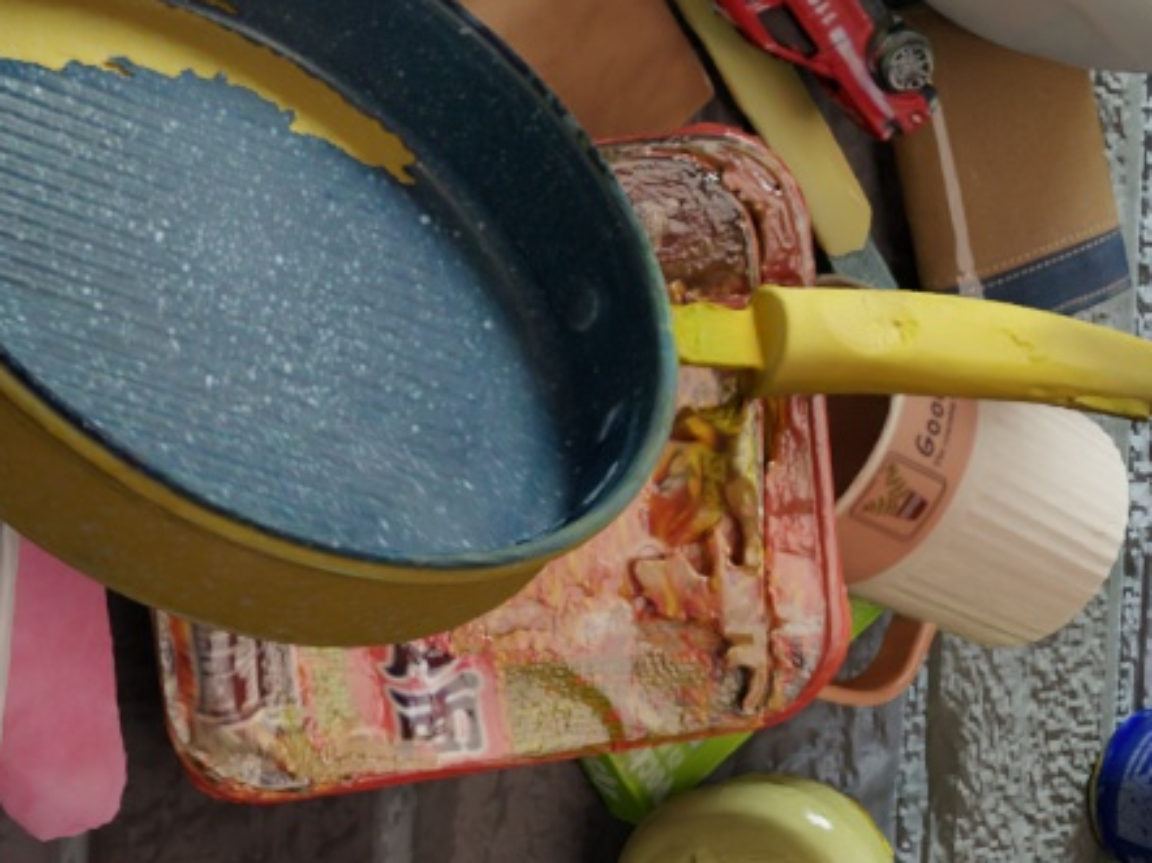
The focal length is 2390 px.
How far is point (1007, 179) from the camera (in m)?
0.769
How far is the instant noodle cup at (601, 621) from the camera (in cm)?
64.4
